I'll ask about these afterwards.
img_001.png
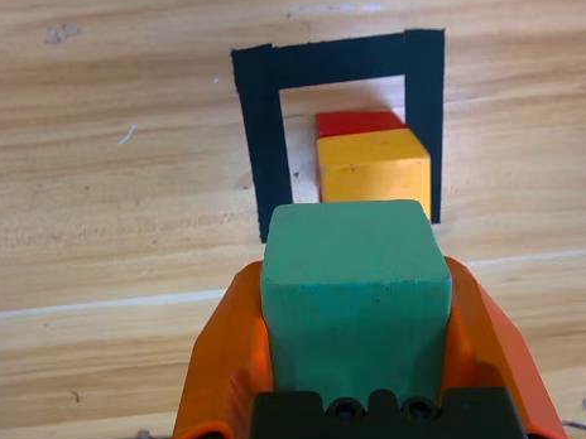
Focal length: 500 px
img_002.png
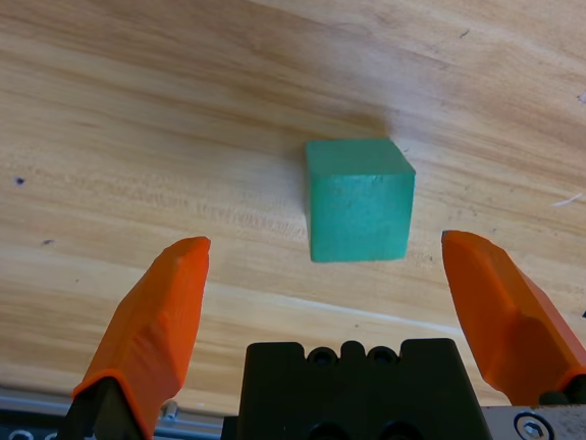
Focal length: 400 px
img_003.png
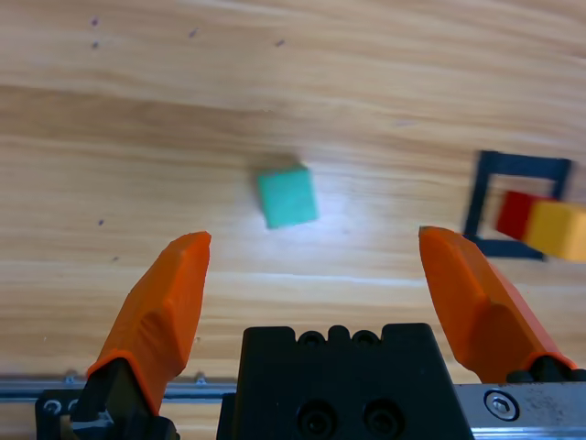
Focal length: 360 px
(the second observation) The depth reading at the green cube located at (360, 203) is 16 cm.
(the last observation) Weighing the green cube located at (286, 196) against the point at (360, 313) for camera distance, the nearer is the green cube located at (286, 196).
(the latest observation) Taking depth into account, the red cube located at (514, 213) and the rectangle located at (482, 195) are 3 cm apart.
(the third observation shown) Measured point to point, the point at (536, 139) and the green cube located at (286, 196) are 24 cm apart.
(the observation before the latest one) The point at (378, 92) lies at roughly 18 cm from the camera.
